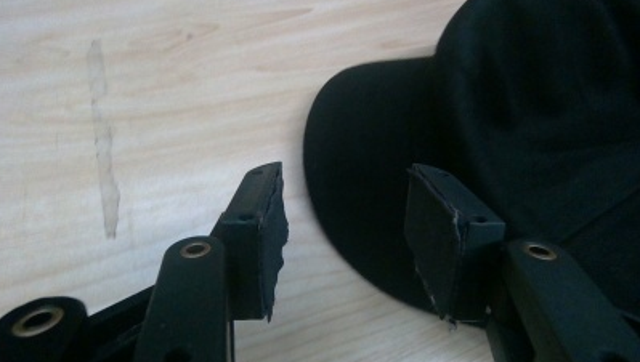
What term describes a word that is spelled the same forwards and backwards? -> A palindrome
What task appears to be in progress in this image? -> Possibly reaching to grasp a cap
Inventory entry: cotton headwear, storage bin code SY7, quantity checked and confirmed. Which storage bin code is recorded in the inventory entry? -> The recorded storage bin code is SY7.
Is the brim near (360,205) farther from the camera than the point at (177,92), or is it the other way around? -> The more distant is the point at (177,92).
Let me know the depth of the point at (498,29). Use cm. Round it. -> Roughly 19 cm.
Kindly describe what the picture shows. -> The picture shows the two black jaws of a gripper positioned over a light wood-grain surface, with a dark item of headwear at the right.
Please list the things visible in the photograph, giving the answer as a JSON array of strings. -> ["black cap", "black gripper with two jaws", "light wood-grain surface", "greyish strip-shaped mark"]
